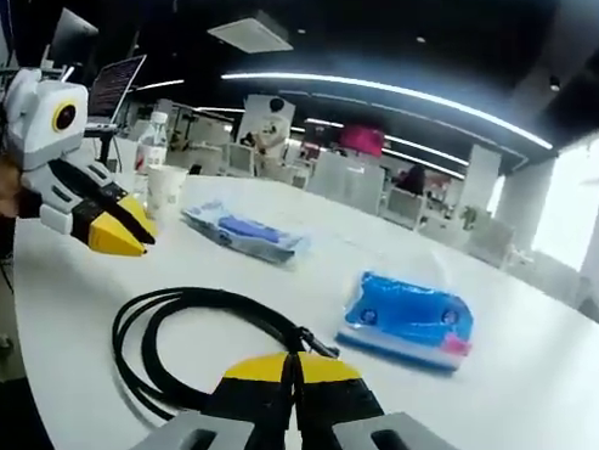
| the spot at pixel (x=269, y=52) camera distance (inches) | 144.9 |
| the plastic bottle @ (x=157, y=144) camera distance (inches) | 15.6 |
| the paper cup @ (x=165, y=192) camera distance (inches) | 14.4 |
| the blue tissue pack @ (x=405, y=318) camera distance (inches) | 8.7 |
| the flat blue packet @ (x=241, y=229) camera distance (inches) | 15.8 |
